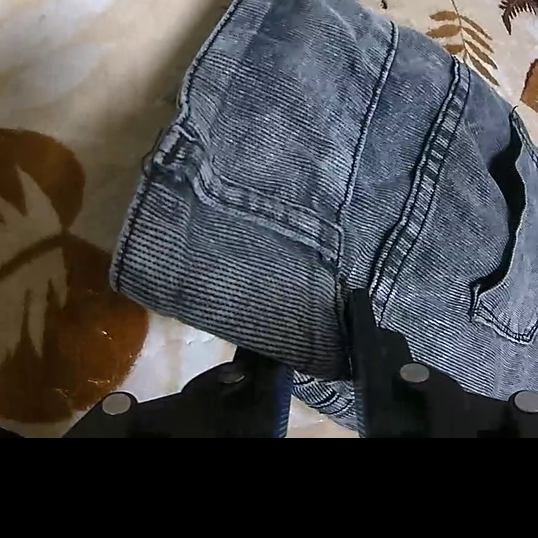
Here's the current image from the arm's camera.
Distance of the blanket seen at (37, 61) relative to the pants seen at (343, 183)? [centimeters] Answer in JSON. {"estimate_cm": 13.4}
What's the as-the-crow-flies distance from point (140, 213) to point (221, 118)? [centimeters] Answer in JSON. {"estimate_cm": 4.3}
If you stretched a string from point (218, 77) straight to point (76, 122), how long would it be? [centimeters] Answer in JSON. {"estimate_cm": 5.9}
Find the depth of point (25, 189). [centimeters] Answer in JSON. {"estimate_cm": 11.8}
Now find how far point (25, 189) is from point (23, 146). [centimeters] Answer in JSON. {"estimate_cm": 1.6}
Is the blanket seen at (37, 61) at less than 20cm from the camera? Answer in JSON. {"estimate": true}
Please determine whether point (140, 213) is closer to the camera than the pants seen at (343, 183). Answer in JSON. {"estimate": true}
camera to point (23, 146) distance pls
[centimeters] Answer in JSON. {"estimate_cm": 11.9}
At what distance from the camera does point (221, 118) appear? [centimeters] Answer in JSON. {"estimate_cm": 11.8}
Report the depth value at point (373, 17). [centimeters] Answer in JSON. {"estimate_cm": 15.1}
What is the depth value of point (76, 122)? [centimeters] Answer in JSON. {"estimate_cm": 13.0}
